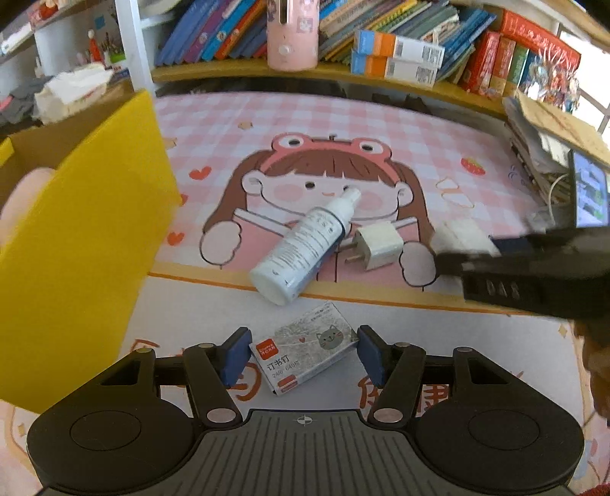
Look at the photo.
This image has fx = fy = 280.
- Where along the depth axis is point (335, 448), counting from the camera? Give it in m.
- about 0.050m
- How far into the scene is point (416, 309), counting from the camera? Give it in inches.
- about 7.6in
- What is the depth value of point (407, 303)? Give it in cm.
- about 19.6cm
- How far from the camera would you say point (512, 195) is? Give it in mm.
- about 285mm
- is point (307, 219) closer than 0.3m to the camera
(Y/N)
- Y
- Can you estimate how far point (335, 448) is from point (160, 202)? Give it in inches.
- about 8.7in
